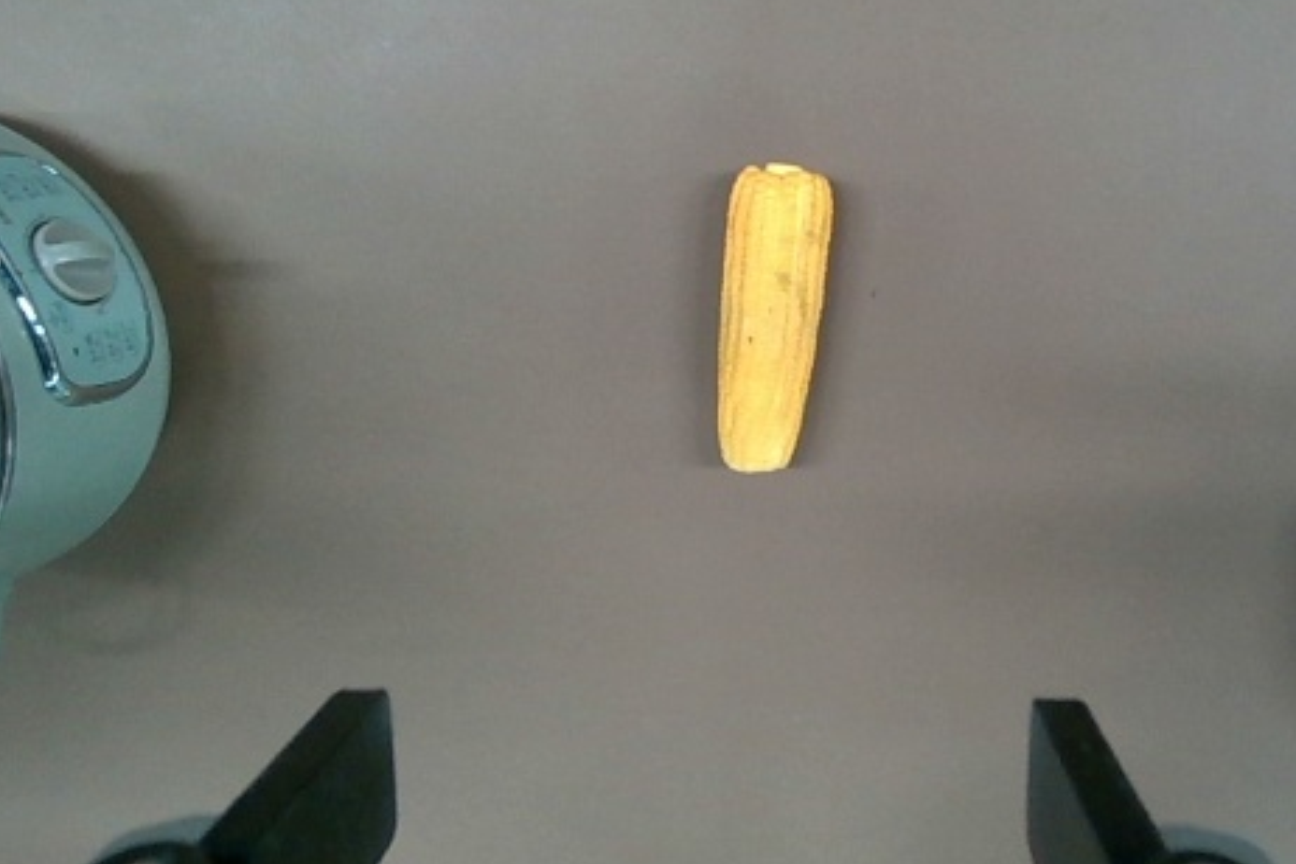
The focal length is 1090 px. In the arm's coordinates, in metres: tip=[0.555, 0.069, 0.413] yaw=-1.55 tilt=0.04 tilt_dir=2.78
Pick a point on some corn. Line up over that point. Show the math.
Corn: pixel (778, 318)
Spot straight below the gripper: (775, 333)
Offset right in the picture ≈ 0.001 m
Offset up in the picture ≈ 0.008 m
Picture right, in the arm's axes = (cos(yaw), sin(yaw)) = (cos(-1.55), sin(-1.55)) = (0.021, -1.000)
Picture up, in the arm's axes = (-sin(yaw), cos(yaw)) = (1.000, 0.021)
Move = offset right · picture right + offset up · picture up = 0.001 · (0.021, -1.000) + 0.008 · (1.000, 0.021) = (0.008, -0.001) m
New position = tip + move = (0.555, 0.069) + (0.008, -0.001) = (0.563, 0.068) m
Distance to move = √(0.008² + (-0.001)²) = 0.008 m
Lined up to begin with (within 0.02 m)? 0.008 < 0.02, so yes
